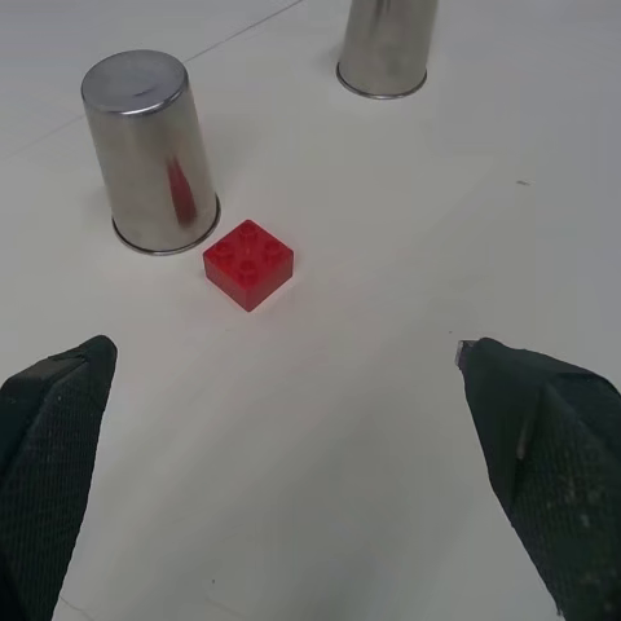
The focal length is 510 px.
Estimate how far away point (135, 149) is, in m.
0.219
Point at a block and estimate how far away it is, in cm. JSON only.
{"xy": [249, 263], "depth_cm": 23.8}
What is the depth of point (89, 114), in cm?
21.7
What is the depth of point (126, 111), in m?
0.210
